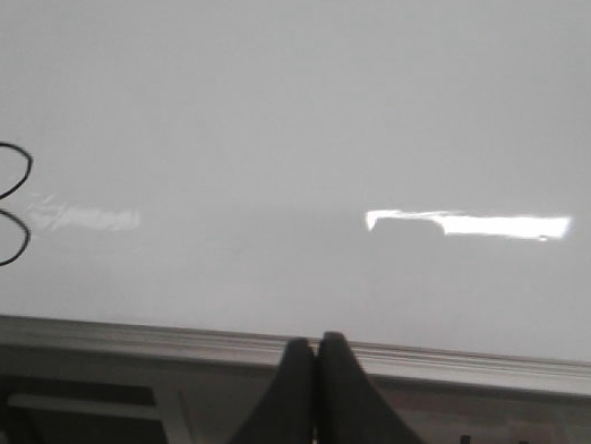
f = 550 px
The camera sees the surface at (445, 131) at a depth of 30.0 centimeters.
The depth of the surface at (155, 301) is 34.0 centimeters.
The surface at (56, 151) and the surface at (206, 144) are 9.9 centimeters apart.
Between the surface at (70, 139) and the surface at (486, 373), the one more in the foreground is the surface at (486, 373).
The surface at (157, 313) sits 34.0 centimeters from the camera.
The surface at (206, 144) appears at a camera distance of 33.2 centimeters.
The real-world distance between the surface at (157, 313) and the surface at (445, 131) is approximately 19.9 centimeters.
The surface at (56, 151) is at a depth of 35.4 centimeters.
